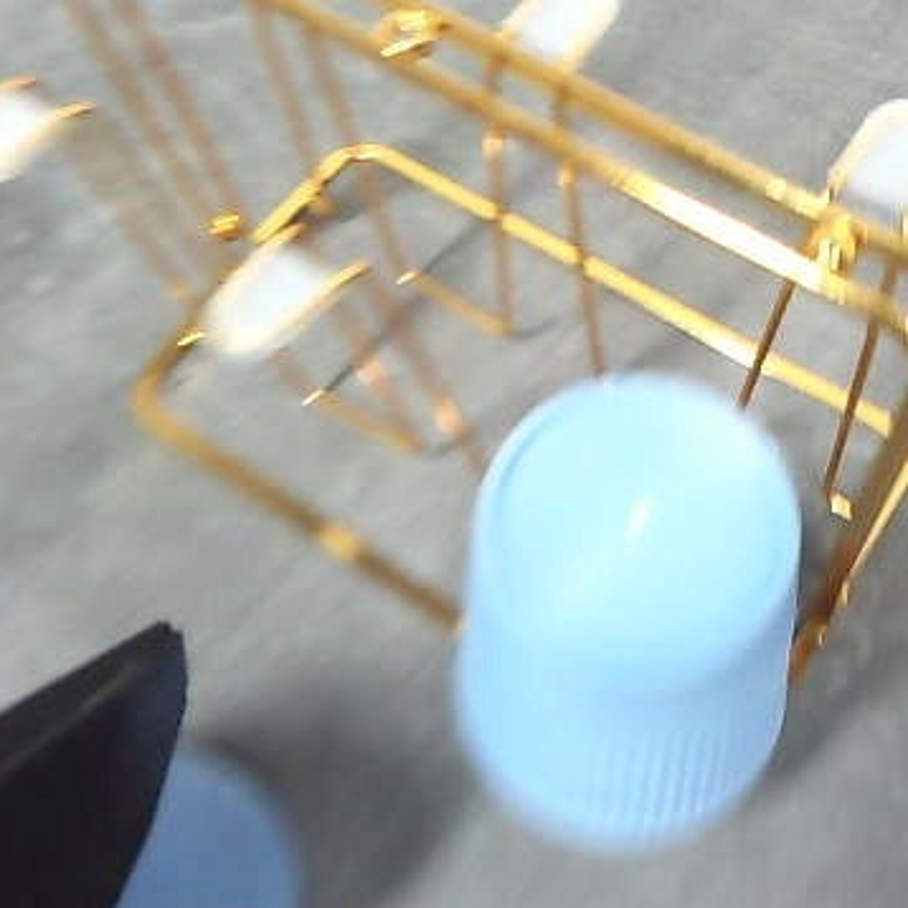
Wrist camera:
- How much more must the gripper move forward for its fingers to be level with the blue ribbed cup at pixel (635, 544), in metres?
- 0.065 m
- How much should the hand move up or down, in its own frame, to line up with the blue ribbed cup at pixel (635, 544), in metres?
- 0.023 m down
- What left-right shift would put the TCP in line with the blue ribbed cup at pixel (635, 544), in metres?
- 0.011 m to the right
